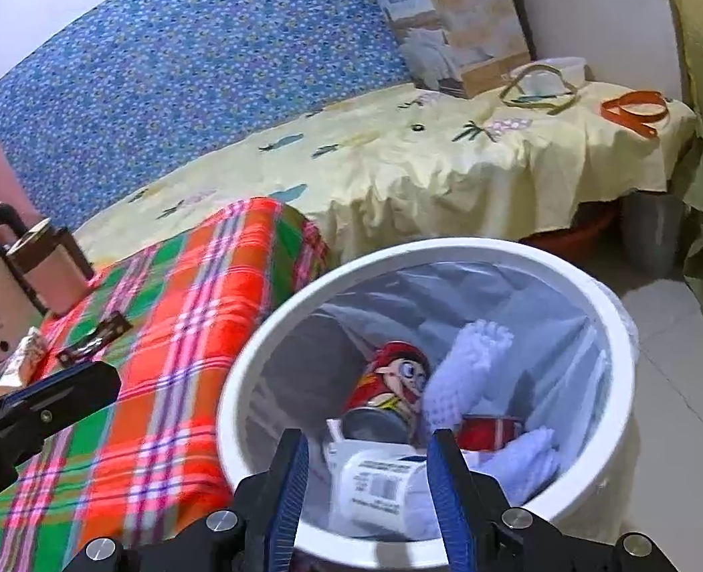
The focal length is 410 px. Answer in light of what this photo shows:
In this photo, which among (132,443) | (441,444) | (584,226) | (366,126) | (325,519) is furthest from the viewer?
(366,126)

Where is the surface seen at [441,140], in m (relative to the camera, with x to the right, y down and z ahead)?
(0.177, -0.293, 0.777)

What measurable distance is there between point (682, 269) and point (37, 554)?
1.29 metres

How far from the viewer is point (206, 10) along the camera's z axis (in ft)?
4.01

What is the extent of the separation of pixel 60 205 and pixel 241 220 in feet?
4.82

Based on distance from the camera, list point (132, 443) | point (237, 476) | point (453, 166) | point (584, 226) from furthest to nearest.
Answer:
point (584, 226) > point (453, 166) > point (132, 443) > point (237, 476)

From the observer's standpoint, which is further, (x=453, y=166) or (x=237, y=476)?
(x=453, y=166)

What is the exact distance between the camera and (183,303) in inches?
15.02

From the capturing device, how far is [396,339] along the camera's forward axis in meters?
0.34

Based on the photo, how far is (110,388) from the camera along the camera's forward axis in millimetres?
147

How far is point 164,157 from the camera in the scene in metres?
1.47

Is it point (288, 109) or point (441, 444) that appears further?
point (288, 109)

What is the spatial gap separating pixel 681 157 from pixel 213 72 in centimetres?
151.2

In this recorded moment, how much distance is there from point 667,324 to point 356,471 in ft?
3.01

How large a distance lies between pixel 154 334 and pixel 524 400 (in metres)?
0.32

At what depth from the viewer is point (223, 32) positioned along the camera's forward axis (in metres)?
1.28

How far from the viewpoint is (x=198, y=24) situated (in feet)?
4.08

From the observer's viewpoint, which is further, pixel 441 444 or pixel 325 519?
pixel 325 519

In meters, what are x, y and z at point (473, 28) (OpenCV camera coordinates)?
(0.364, -0.808, 1.053)

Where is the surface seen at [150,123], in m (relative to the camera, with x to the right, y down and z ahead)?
(-0.779, -0.656, 1.388)

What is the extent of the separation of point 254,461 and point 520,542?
17.7 centimetres

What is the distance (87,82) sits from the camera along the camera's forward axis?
4.053ft

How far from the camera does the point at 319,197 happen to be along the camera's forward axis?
27.86 inches
